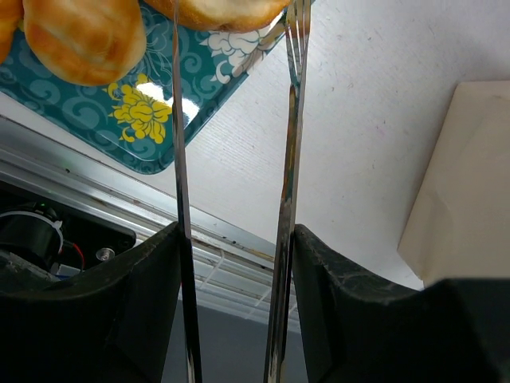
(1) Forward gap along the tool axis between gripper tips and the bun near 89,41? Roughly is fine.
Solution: It's 13 centimetres.
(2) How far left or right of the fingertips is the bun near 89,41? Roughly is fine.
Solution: Something like 10 centimetres to the left.
